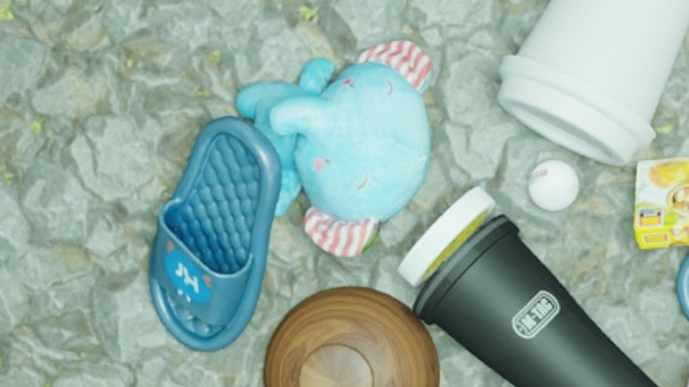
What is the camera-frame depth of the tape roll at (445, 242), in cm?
115.2
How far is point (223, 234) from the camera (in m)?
1.125
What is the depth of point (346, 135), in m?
1.095
